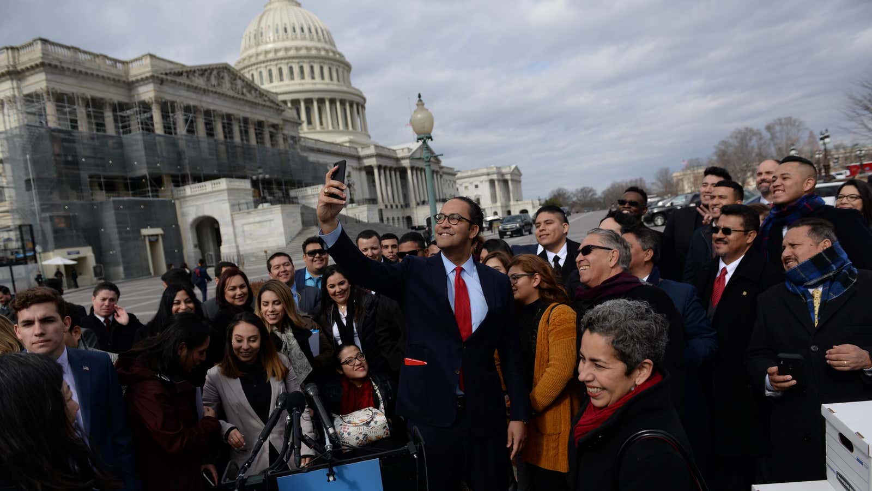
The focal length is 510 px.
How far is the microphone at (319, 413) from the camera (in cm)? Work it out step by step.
Opposite edges: (307, 383), (333, 440)
Physical size across the line of sight ≈ 36.0 cm
Size in pixels = √((333 − 307)² + (440 − 383)²) = 63 px
Depth = focal length × physical size / size in pixels = 510 × 36.0 / 63 = 291.4 cm
